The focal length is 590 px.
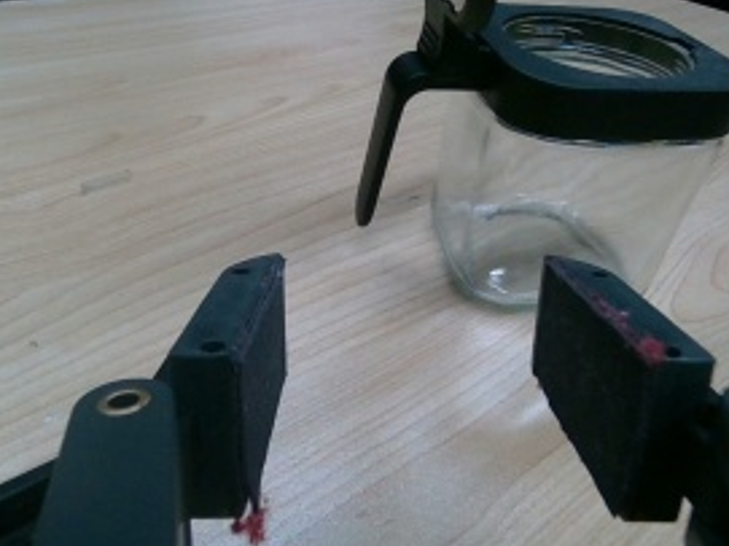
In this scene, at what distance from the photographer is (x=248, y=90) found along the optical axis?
1.067 feet

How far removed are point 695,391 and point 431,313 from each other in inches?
5.11

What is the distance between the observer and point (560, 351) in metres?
0.093

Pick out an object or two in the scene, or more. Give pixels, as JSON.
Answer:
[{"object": "small clear glass jar", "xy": [558, 189]}]

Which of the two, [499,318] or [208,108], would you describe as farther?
[208,108]

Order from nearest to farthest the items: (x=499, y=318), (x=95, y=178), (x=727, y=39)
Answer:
(x=499, y=318)
(x=95, y=178)
(x=727, y=39)

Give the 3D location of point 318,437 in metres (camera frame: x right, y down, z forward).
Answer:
(-0.012, 0.045, 0.159)

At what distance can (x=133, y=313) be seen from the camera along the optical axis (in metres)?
0.188

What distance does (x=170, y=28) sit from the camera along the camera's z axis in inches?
15.47

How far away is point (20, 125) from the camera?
0.906 feet

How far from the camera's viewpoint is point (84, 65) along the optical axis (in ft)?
1.099

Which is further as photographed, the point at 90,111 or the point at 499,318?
the point at 90,111

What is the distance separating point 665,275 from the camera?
0.226 metres

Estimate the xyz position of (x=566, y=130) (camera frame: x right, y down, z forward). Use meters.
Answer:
(0.054, -0.038, 0.156)

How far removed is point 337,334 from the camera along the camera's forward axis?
7.42 inches

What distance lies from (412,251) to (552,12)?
9.7 centimetres

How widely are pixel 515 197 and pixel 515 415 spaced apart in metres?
0.066

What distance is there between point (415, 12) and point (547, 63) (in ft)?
1.128
